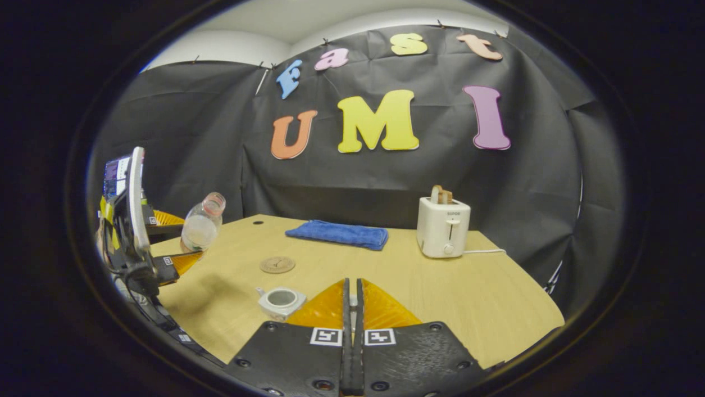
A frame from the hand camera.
- So which is further, the surface at (499, 131) or the surface at (308, 194)?
- The surface at (308, 194).
- Depth reading at the surface at (484, 276)? A rough figure will do.
- About 292 millimetres.
- i need the depth for the surface at (218, 150)
A rough figure will do.
- About 903 millimetres.
- Need depth of the surface at (312, 258) from the camera. A rough figure will do.
- About 456 millimetres.
- Is the distance from the camera to the surface at (400, 140) smaller than the distance from the camera to the surface at (301, 122)? (Y/N)
- Y.
